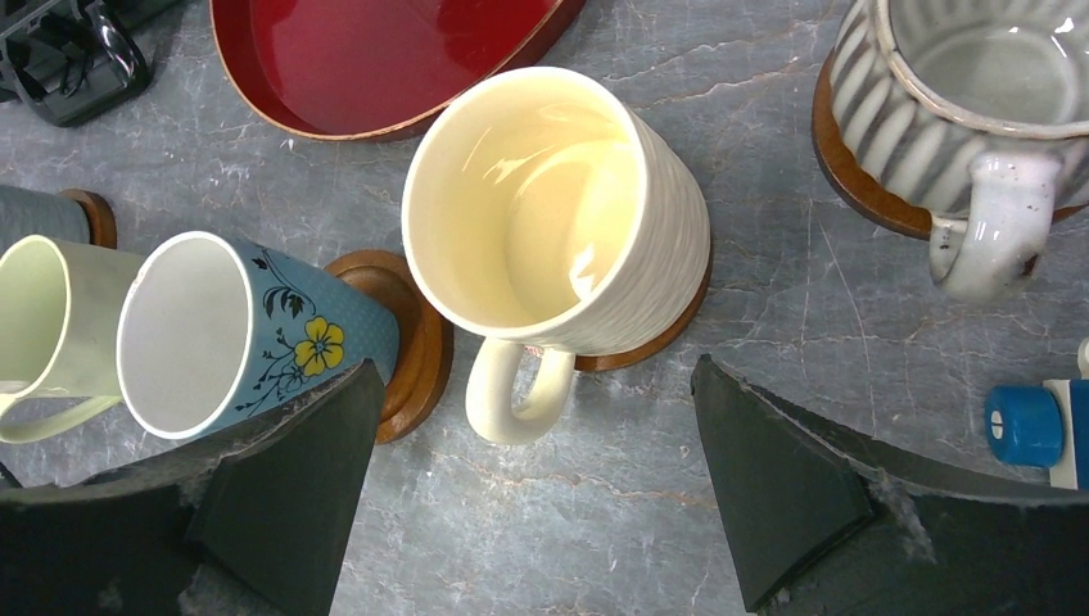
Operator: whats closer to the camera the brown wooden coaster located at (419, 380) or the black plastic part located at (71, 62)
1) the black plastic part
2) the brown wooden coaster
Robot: 2)
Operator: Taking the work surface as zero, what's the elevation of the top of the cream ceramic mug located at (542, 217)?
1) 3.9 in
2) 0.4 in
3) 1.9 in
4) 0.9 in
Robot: 1)
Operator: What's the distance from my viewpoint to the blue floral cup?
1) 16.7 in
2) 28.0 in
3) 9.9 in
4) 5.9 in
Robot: 3)
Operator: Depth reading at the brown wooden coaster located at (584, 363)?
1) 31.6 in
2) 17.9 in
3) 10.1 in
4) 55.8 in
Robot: 3)
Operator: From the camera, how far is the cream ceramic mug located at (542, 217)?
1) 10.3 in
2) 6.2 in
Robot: 1)
